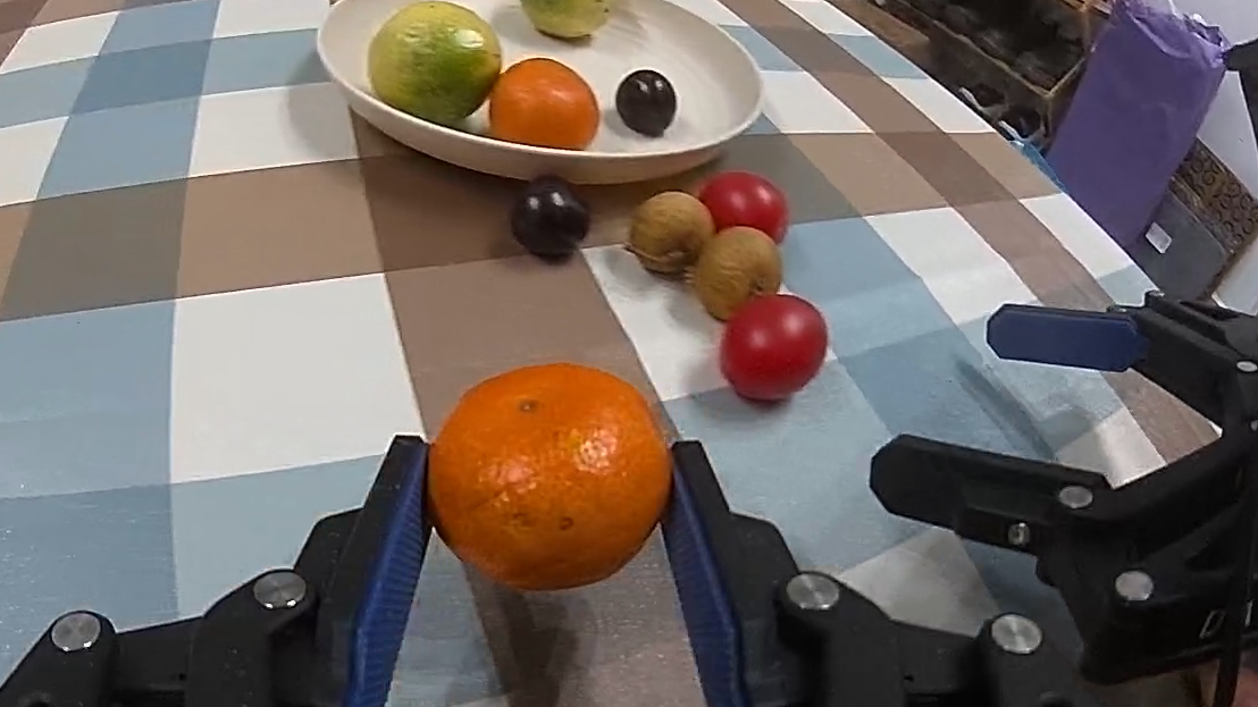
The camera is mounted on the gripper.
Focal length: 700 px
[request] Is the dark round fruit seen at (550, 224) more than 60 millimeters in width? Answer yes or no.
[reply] No.
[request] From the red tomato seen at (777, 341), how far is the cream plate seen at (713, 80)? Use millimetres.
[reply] 187 millimeters.
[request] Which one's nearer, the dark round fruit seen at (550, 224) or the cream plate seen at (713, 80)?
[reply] The dark round fruit.
